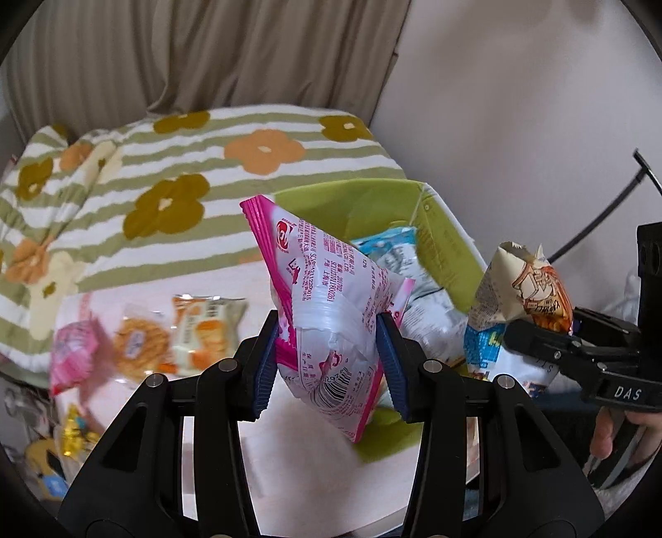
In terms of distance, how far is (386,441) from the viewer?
0.882 feet

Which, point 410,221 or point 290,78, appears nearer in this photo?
point 410,221

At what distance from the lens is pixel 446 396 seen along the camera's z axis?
61 millimetres

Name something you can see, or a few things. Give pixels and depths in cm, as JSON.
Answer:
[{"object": "pink-and-white snack packet", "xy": [327, 306], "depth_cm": 10.1}, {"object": "pale bench", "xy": [298, 447], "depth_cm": 25.4}, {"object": "green box", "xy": [439, 244], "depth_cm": 35.7}]

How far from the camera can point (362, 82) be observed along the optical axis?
114.3cm

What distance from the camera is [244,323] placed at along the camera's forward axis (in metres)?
0.34

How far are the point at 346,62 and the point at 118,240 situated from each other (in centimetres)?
129.0

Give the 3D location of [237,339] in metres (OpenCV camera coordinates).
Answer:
(-0.119, 0.105, 0.295)

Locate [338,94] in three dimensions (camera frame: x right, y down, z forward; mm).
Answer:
(36, -907, 1220)

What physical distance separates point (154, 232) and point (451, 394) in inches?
29.57

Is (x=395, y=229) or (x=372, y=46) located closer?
(x=395, y=229)

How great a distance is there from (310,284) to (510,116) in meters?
0.90

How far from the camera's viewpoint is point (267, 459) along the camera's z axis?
0.773 feet

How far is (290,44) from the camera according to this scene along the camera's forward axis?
2.893ft

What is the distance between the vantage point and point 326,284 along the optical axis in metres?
0.10

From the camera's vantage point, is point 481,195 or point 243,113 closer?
point 481,195

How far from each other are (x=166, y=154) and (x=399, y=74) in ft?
3.73

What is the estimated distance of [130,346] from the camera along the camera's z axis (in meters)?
0.25
